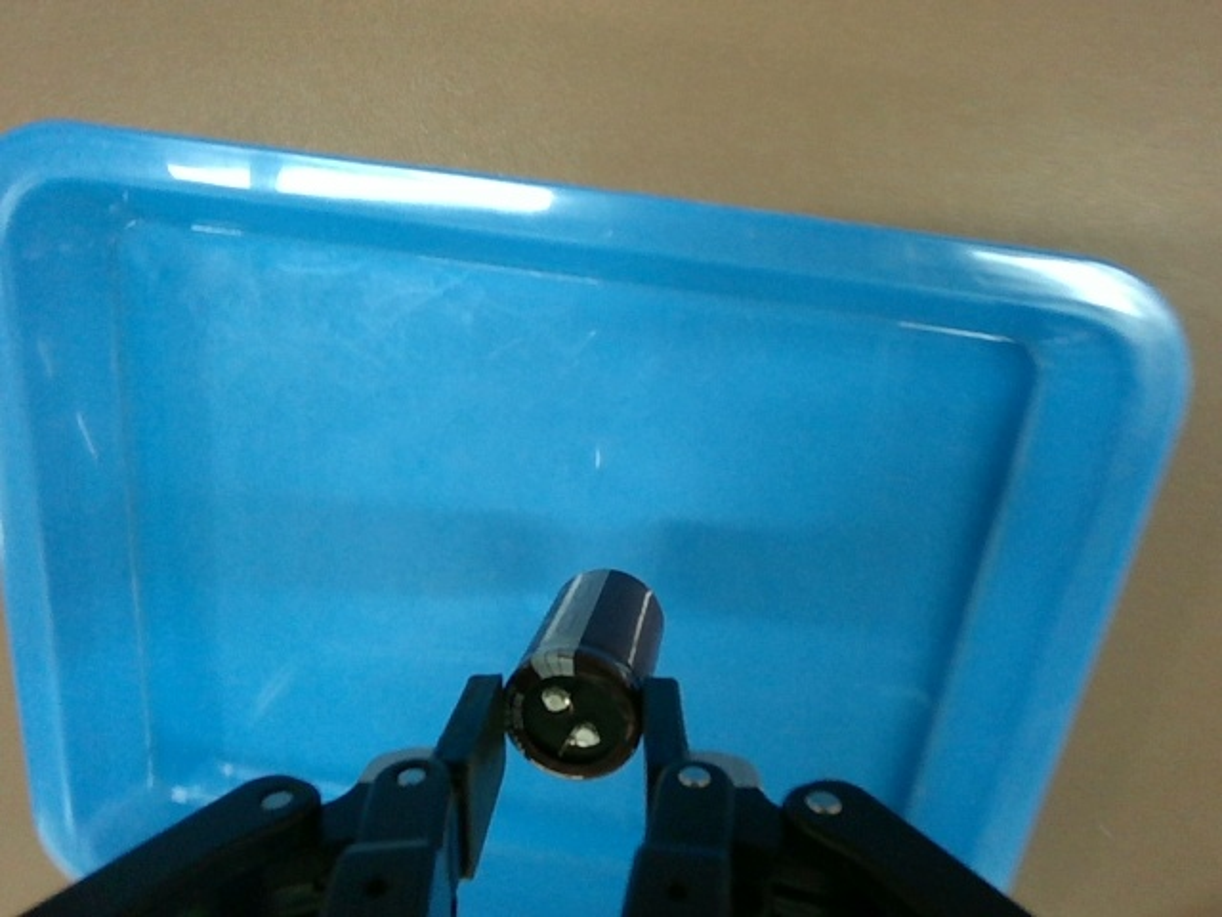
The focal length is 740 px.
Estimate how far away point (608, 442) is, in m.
0.233
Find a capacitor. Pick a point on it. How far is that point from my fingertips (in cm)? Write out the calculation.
Where the fingertips would meet: pixel (570, 746), depth ~ 16.4 cm
Capacitor: pixel (583, 673), depth ~ 14.4 cm
Forward = object depth - fingertip depth = 14.4 - 16.4 = -2.0 cm
Right of the fingertips ~ 0.4 cm
Down from the fingertips ~ -2.2 cm
Total distance = sqrt(forward**2 + right**2 + down**2) = sqrt((-2.0)**2 + 0.4**2 + (-2.2)**2) = 3.0 cm
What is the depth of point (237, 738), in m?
0.274
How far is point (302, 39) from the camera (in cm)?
20.3
